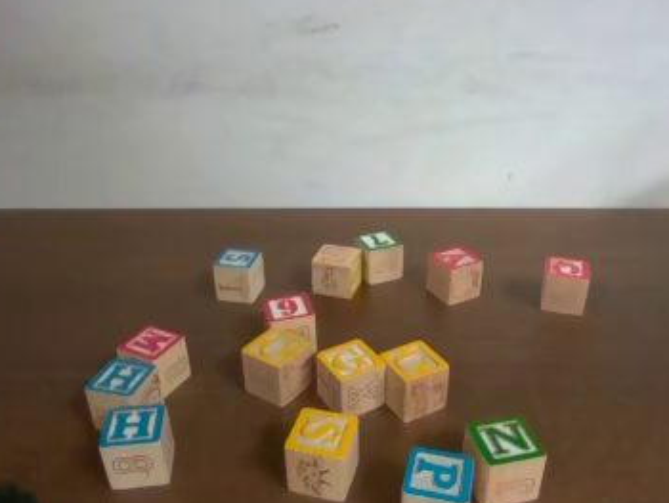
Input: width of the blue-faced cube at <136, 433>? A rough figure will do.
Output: ~34 mm
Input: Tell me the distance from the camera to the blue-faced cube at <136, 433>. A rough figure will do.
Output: ~307 mm
